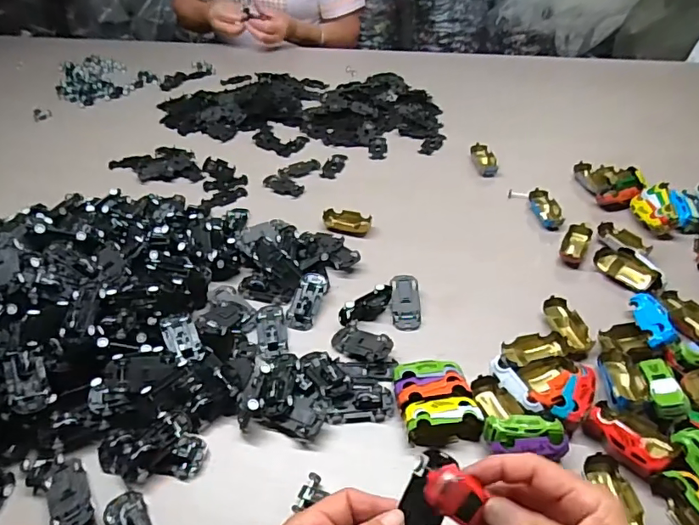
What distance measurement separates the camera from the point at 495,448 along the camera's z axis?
397 millimetres

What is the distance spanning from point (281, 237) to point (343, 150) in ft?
0.822

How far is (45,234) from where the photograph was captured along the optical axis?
528mm

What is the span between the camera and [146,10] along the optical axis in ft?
8.037

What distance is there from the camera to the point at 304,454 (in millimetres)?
425

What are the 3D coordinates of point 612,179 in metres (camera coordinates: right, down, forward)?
(0.362, -0.114, 0.681)

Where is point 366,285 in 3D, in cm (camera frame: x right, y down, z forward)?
(2.0, 2.7, 56.8)

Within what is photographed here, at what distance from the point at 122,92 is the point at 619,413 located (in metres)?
1.014

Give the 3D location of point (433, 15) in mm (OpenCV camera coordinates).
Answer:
(360, -1050, 2104)

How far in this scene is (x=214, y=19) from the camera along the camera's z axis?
3.651 ft

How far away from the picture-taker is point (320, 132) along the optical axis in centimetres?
83.5

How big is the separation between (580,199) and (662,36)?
1325 mm

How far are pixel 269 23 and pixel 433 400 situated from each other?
37.40 inches

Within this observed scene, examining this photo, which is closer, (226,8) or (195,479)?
(195,479)

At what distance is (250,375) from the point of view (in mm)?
458

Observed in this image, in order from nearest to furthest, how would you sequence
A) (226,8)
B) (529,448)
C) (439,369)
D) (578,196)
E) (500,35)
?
(529,448), (439,369), (578,196), (226,8), (500,35)

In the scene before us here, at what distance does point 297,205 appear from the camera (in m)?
0.692

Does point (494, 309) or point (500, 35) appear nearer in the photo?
point (494, 309)

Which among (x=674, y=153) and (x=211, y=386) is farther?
(x=674, y=153)

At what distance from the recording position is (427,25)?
2.123 m

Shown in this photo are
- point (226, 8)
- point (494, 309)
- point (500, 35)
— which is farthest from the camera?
point (500, 35)

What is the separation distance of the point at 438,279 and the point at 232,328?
0.779 feet

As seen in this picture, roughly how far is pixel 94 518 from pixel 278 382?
173 mm
